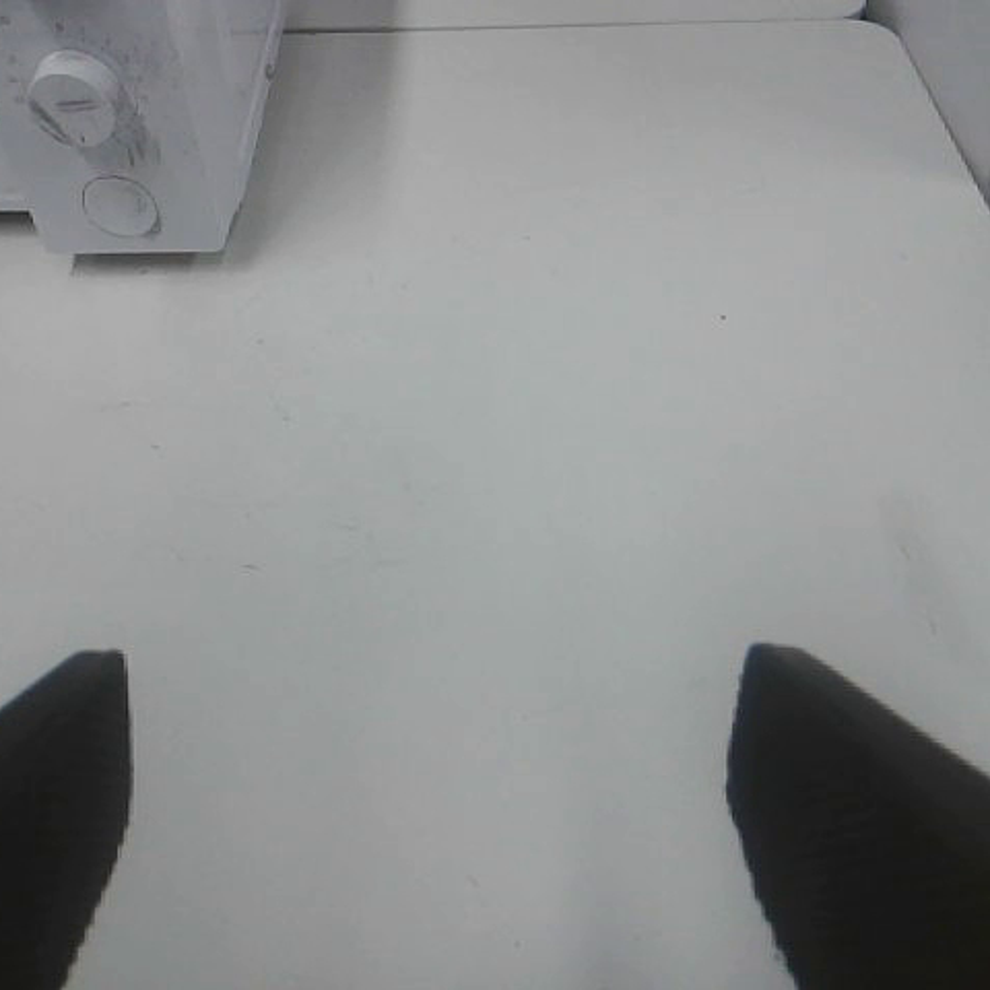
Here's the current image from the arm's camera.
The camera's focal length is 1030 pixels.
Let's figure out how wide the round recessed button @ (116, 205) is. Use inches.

Something like 1.4 in.

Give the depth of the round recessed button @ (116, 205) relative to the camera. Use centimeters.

It's roughly 50.2 cm from the lens.

